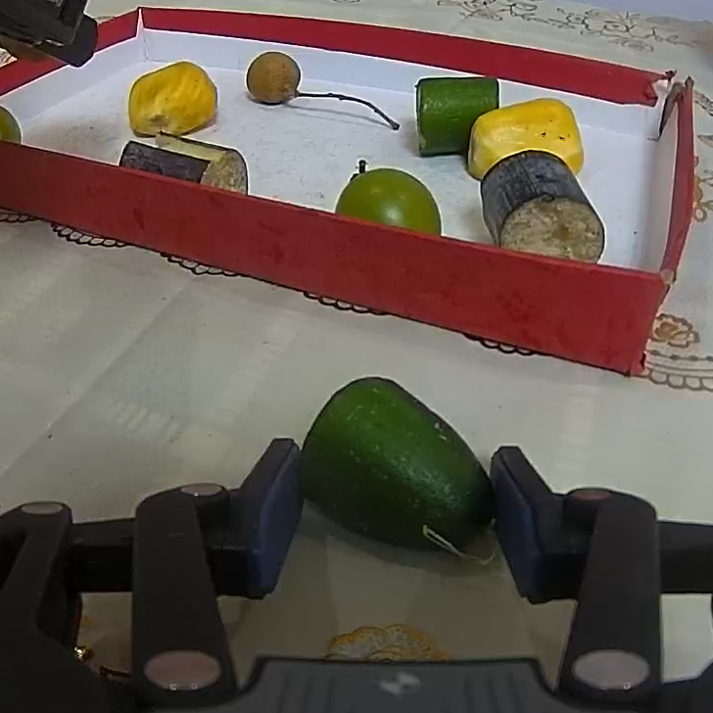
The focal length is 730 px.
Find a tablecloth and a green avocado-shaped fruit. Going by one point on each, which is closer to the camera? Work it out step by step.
Tablecloth: at (26, 348), depth ≈ 20.1 cm
Green avocado-shaped fruit: at (395, 477), depth ≈ 14.1 cm
Depths: 14.1 < 20.1
Closer to the camera: green avocado-shaped fruit
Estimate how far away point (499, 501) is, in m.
0.133
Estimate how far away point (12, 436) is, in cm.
17.2
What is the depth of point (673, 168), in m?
0.275
